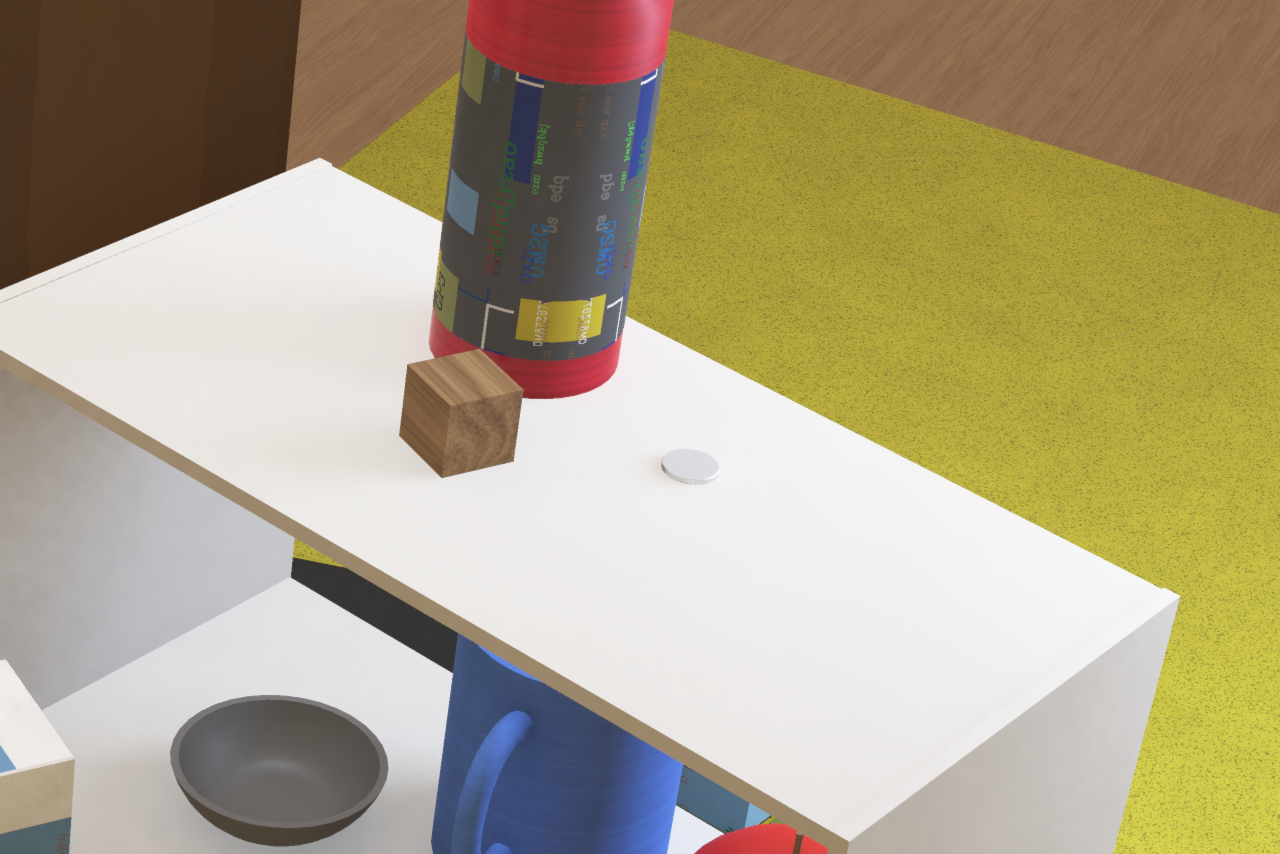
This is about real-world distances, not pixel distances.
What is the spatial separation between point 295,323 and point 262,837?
18.1 centimetres

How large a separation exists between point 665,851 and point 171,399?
25.2 centimetres

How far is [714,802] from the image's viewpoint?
1.441 m

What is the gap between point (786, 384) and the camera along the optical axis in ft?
6.348

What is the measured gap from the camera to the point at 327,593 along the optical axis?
157.3 cm

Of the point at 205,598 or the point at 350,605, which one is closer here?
the point at 205,598

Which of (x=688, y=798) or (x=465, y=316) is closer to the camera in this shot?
(x=465, y=316)

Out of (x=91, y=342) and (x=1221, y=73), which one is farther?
(x=1221, y=73)

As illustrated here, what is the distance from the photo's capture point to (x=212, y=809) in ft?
3.935

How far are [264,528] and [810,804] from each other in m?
0.414

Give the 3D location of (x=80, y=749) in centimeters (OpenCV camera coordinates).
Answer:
(-20.4, 11.7, 125.6)

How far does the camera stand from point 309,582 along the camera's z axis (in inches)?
62.15

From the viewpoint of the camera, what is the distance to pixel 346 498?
108.4 centimetres

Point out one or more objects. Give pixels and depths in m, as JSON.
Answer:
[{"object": "bowl", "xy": [278, 768], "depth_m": 1.256}]

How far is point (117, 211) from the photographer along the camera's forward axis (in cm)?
227.1

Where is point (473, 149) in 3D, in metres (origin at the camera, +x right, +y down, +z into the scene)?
(-0.054, -0.090, 1.116)

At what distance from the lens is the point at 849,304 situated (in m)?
2.025

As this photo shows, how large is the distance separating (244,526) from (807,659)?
0.352m
